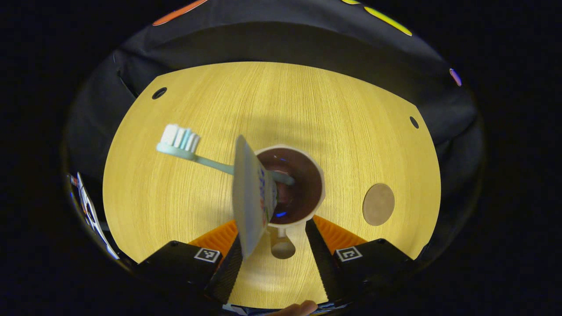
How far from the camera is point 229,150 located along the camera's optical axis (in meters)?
0.24

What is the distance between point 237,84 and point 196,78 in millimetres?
166

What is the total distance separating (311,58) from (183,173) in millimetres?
461

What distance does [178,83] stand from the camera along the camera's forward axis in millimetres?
304

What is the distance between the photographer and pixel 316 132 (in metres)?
0.27

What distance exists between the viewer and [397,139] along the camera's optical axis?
0.983ft

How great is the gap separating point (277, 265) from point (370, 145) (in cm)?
34.9

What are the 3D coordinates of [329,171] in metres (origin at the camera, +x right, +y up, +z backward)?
(0.094, -0.023, -0.248)

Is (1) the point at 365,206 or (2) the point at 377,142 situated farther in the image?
(2) the point at 377,142

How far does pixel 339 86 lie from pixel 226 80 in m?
0.33

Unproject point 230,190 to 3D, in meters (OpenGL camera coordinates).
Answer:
(-0.083, -0.057, -0.223)

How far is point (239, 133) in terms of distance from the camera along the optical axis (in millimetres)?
258

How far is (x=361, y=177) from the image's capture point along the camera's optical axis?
9.83 inches

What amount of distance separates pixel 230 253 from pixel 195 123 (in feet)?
0.96

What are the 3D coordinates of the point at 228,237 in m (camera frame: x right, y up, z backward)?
(-0.038, -0.065, -0.086)

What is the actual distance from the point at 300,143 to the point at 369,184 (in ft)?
0.57

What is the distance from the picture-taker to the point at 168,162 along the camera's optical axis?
226 mm

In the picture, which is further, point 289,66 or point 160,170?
point 289,66

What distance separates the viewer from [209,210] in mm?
207

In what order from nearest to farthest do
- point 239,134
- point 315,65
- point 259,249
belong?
point 259,249 < point 239,134 < point 315,65

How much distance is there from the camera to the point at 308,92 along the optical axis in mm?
313

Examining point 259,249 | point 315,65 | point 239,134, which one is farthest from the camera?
point 315,65

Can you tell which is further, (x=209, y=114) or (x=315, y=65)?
(x=315, y=65)
